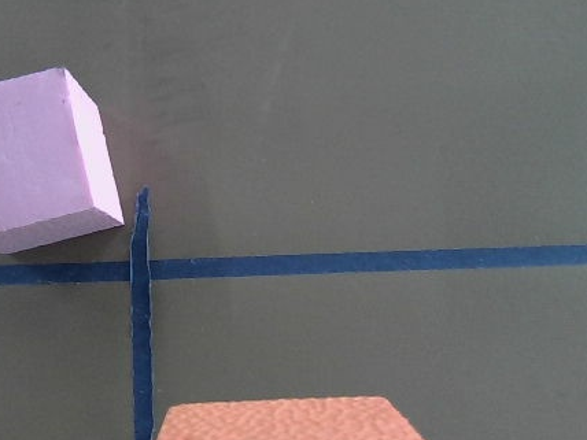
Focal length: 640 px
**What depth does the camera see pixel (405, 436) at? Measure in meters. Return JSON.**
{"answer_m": 0.144}

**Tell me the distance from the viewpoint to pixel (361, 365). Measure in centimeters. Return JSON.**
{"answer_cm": 31.4}

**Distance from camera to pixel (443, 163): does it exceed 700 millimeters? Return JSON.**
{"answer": false}

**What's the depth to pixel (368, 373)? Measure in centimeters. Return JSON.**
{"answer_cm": 31.3}

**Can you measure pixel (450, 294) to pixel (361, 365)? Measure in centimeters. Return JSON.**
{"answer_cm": 5.7}

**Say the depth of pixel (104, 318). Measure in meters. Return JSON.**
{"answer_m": 0.307}

